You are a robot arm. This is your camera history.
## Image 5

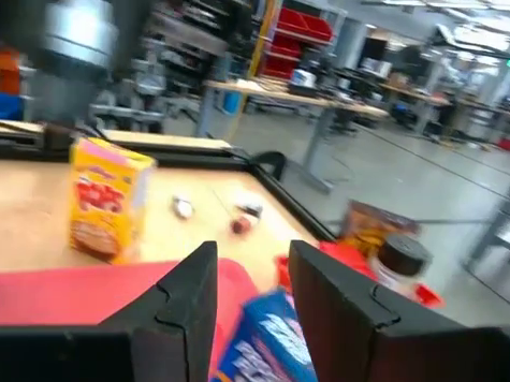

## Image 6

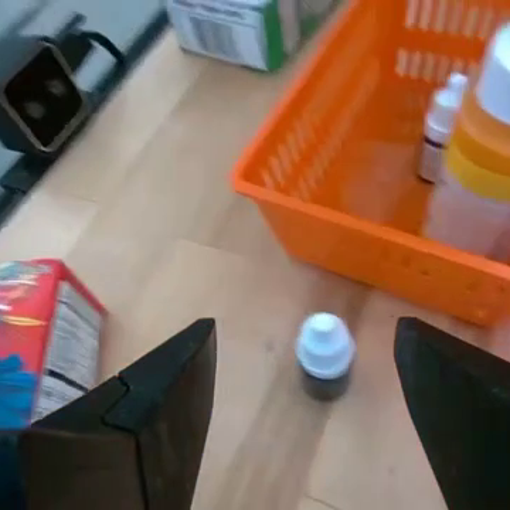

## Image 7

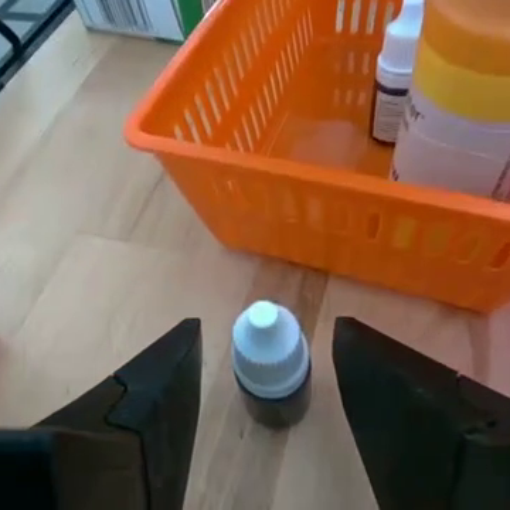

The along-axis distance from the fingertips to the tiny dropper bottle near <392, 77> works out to 6.9 cm.
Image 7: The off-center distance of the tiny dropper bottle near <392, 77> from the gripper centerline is 4.7 cm right.
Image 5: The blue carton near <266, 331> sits 9.1 cm from the gripper's fingertips.
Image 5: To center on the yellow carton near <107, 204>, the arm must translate left.
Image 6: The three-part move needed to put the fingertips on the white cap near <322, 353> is 0.8 cm right, 1.9 cm down and 2.2 cm forward.
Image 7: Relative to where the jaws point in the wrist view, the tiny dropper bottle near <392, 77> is 5.9 cm up.
